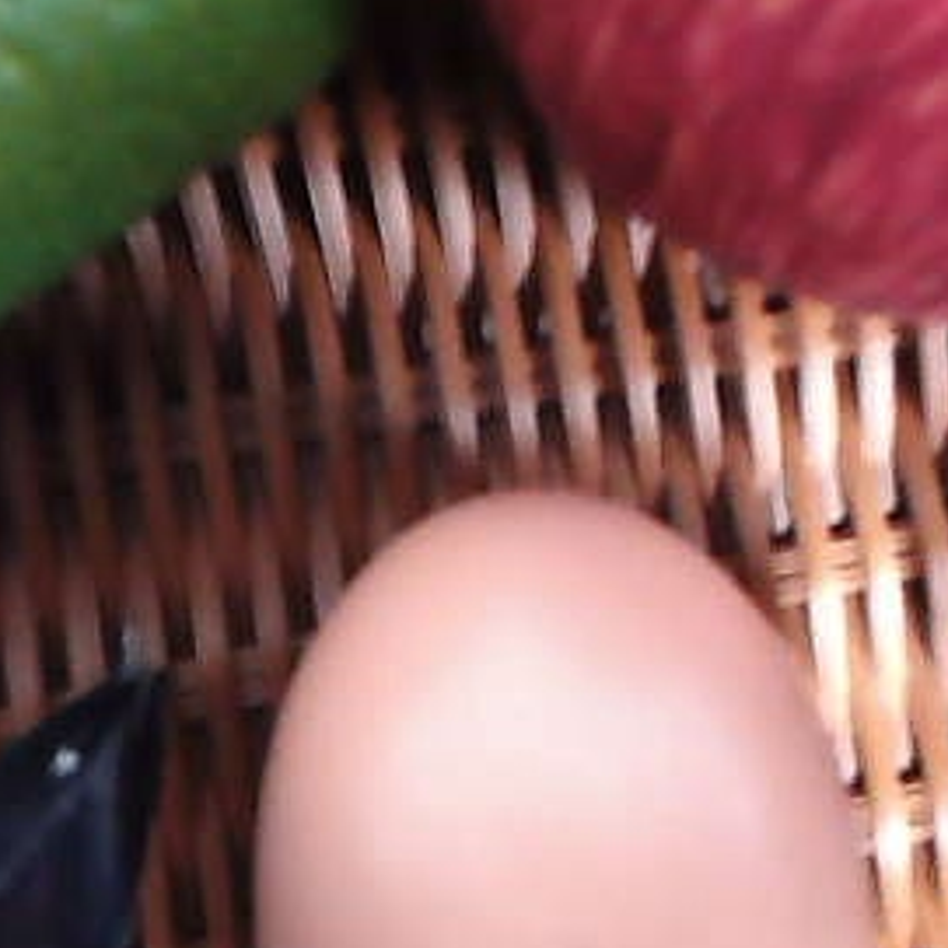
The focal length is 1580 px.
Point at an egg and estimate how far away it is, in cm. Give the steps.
Location: (561, 886)
Edge pixels: (260, 830), (855, 830)
Span in the image = 855 - 260 = 595 px
Real span ~ 4.1 cm
Depth = focal length * real span / span in the image = 1580 * 4.1 / 595 = 10.9 cm
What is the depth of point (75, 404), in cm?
13.6
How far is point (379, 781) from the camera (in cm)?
10.4
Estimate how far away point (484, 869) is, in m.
0.102
